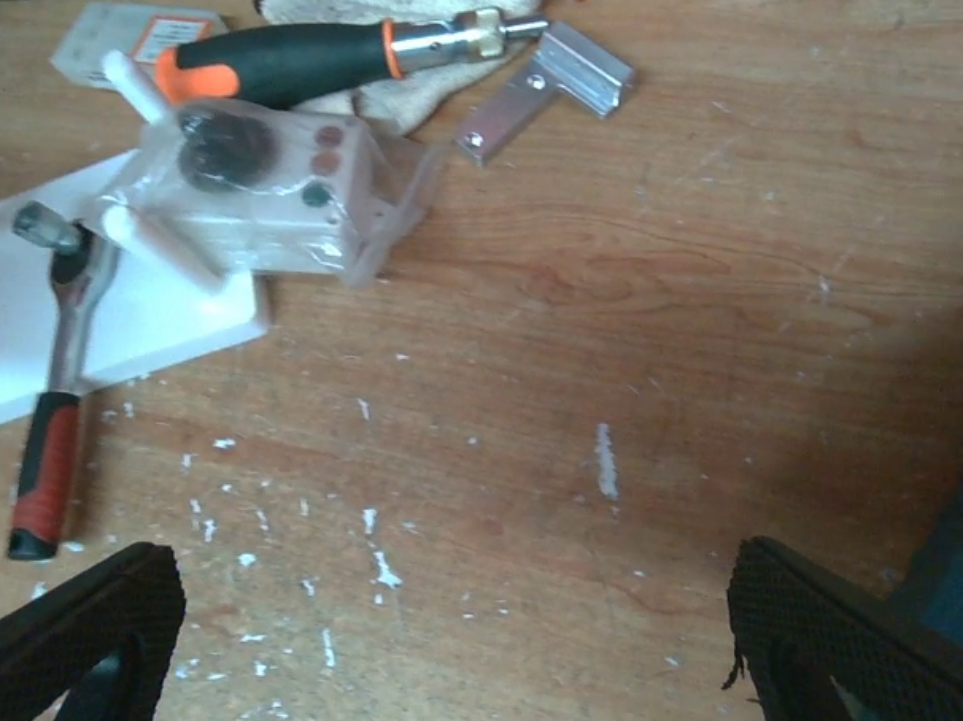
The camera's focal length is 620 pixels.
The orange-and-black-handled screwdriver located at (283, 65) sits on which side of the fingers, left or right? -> Left.
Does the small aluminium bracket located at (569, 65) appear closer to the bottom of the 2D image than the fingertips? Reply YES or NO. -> NO.
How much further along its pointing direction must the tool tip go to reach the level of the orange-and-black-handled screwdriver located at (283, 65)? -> 24.0 cm.
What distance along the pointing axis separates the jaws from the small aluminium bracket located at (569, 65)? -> 23.1 cm.
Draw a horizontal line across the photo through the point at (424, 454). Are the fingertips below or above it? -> Below.
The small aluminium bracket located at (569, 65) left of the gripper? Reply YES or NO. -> NO.
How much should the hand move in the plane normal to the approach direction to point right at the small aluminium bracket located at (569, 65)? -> Right by 4.8 cm; up by 6.5 cm.
